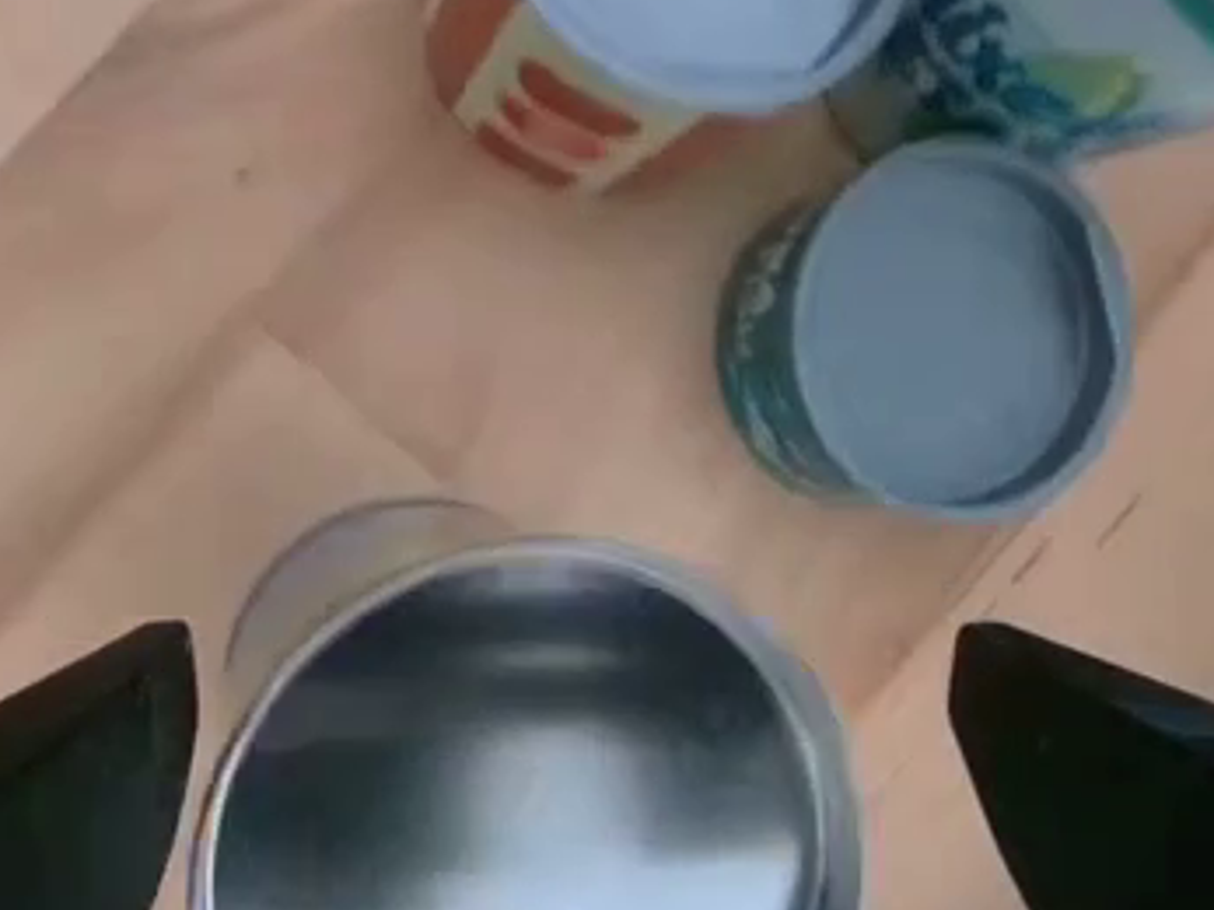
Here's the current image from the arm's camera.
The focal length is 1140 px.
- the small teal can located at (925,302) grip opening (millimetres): 70
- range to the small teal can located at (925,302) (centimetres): 18.9
